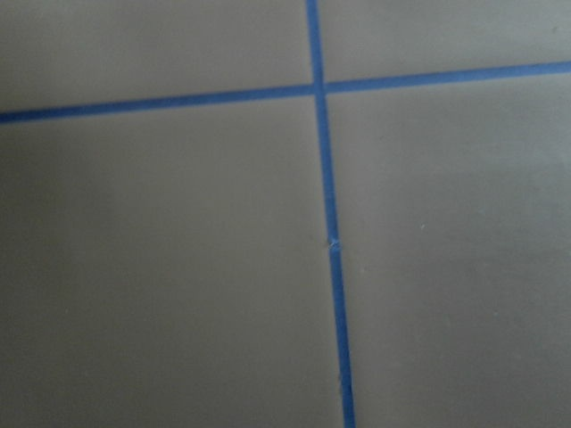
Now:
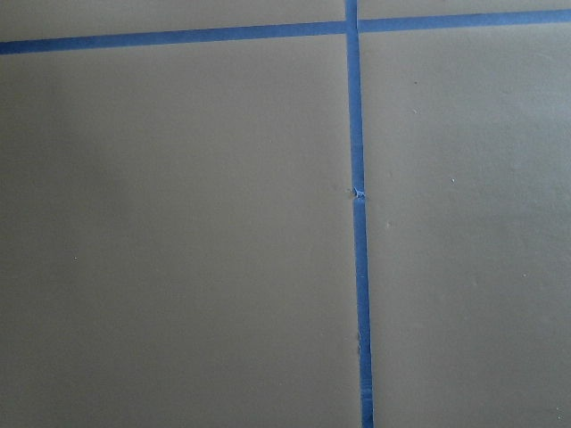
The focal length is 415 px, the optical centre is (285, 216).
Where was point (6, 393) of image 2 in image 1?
out of view
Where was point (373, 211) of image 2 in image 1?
[348, 259]
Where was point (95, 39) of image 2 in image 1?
[81, 109]
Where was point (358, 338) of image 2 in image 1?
[339, 380]
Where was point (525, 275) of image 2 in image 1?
[496, 313]
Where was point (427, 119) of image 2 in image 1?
[394, 170]
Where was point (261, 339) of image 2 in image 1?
[247, 385]
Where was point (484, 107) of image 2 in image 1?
[447, 157]
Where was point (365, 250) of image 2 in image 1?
[342, 296]
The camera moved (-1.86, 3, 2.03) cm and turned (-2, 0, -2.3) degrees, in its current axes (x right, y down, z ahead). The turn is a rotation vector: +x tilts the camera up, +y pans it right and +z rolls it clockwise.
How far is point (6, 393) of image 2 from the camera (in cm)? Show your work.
Match in image 1: out of view, so can't triangulate
Depth ~ 34.8 cm
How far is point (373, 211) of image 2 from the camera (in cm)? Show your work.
Match in image 1: (348, 259)
Lens distortion: small
With the camera's turn undone = (348, 259) rotated by (2, 0, 2.3) degrees = (346, 247)
Disparity in y = 247 - 211 = 36 px
Pixels from centre = 247 - 216 = 31 px
Depth = (focal length * move down - pixels from centre * move ahead) / disparity = (415 * 3 - 31 * 2.03) / 36 = (1245 - 62.93) / 36 = 1182.07 / 36 = 32.8 cm
